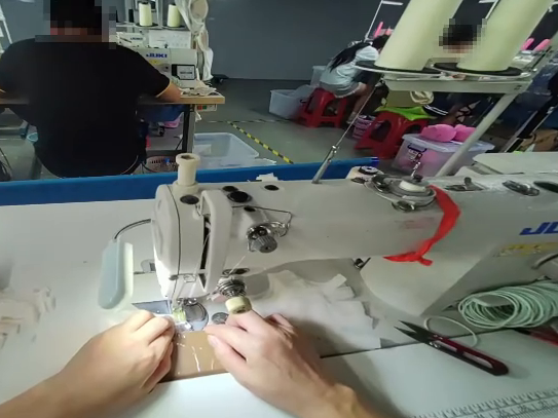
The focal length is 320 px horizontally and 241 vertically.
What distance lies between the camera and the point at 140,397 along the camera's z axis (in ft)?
0.781

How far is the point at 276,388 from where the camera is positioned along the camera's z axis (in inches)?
10.28

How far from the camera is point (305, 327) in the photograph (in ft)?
1.252

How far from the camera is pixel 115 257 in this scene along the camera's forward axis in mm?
231

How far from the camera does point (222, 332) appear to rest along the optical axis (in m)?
0.304

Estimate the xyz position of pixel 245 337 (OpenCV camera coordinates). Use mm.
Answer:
(-30, 158, 288)

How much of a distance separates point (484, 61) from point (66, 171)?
46.24 inches

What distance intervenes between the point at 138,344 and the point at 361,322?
27.0 centimetres

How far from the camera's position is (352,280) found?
47.9 centimetres

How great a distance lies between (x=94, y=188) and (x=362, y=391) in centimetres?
62.6

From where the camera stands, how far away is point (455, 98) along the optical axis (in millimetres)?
3295

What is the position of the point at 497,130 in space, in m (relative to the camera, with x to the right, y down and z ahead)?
(1.680, -0.819, 3.305)

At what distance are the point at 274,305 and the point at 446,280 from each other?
0.194m

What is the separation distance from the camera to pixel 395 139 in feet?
10.502

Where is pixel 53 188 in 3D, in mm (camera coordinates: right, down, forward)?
(-457, -63, 581)

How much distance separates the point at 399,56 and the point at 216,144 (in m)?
2.005

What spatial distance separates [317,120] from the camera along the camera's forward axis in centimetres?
425.8

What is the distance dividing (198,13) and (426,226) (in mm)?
1836
